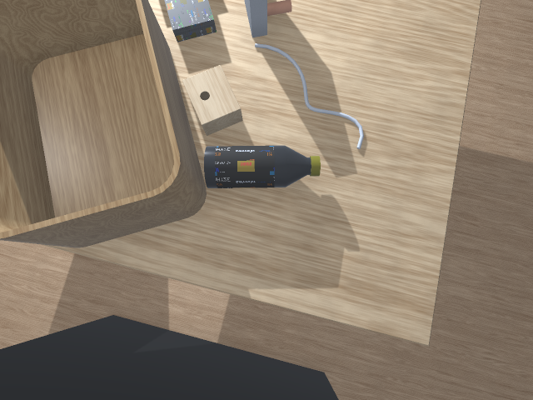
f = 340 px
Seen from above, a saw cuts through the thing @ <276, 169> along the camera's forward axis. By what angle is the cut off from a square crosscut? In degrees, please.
1
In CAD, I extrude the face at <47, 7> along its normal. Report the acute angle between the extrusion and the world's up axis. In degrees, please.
90
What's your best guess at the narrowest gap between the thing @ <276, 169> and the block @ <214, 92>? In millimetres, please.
32
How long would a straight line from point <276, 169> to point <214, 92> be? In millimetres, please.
158
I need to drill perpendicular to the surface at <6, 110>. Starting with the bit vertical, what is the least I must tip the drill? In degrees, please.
90
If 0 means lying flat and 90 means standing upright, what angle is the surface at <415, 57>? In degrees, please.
0
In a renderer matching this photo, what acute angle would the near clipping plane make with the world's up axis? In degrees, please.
79
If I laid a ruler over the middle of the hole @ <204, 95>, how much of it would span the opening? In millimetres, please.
15
